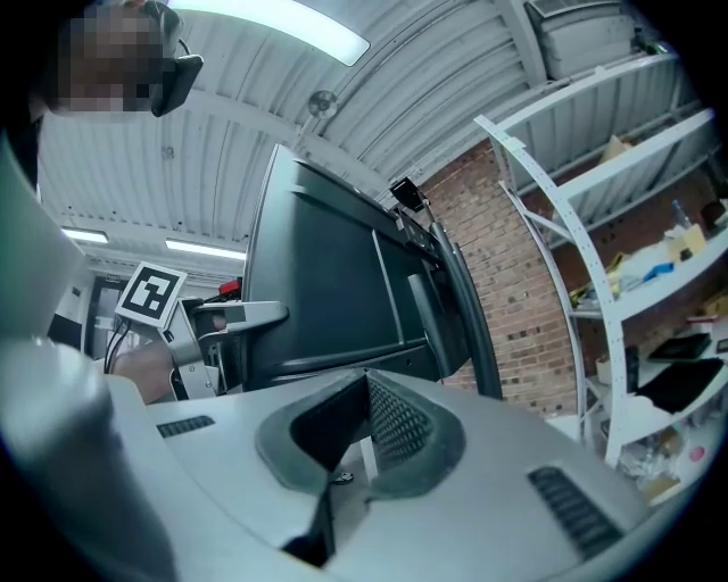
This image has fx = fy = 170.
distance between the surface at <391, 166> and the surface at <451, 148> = 0.689 m
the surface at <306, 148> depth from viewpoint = 1.187 m
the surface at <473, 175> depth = 1.134 m
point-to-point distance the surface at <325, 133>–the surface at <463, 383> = 2.387 m
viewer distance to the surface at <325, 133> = 1.233 m
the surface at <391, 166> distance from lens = 1.672 m
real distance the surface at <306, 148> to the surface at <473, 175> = 1.425 m
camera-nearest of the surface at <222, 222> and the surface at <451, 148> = The surface at <451, 148>
